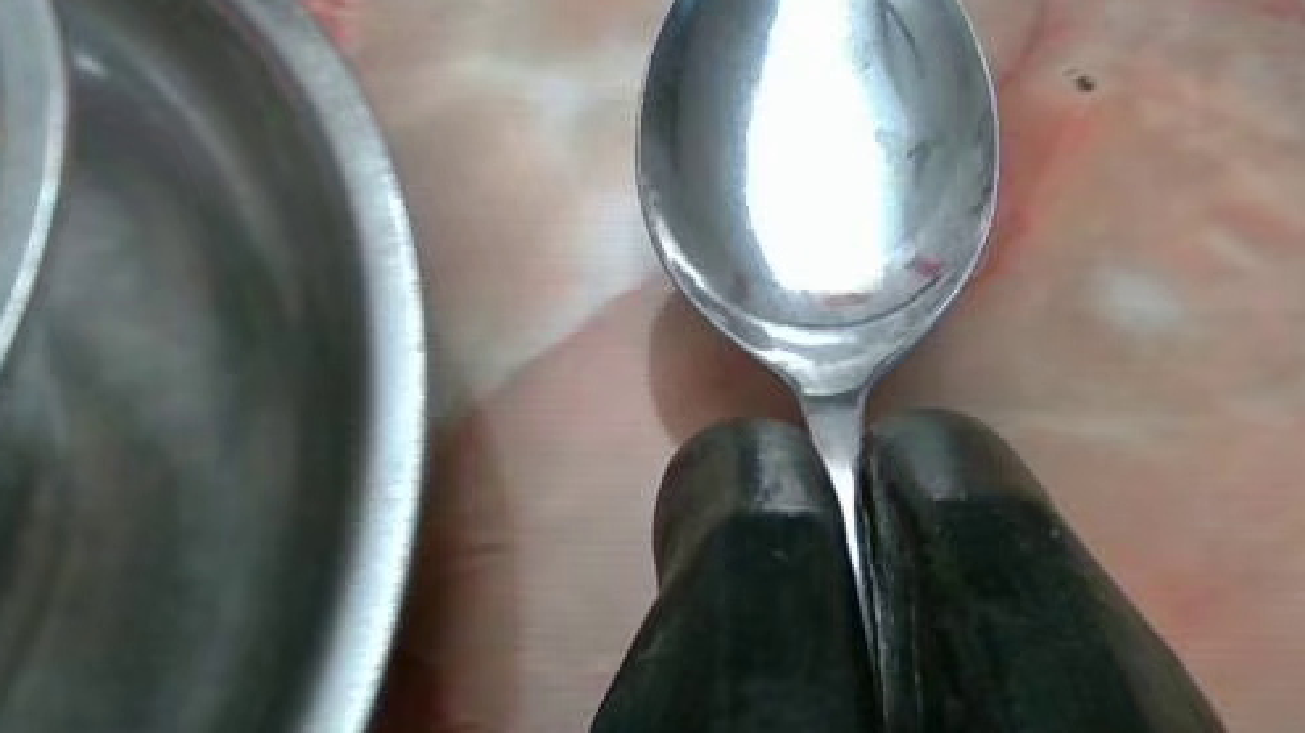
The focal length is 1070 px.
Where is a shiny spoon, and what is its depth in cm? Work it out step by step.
Pixel: (821, 154)
Endpoints: (645, 206), (953, 297)
Span in the image = √((953 − 645)² + (297 − 206)²) = 321 px
True span ≈ 3.4 cm
Depth = focal length × true span ÷ span in the image = 1070 × 3.4 ÷ 321 = 11.3 cm
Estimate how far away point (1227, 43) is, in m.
0.15
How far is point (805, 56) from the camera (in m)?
0.11
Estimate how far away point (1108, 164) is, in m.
0.14
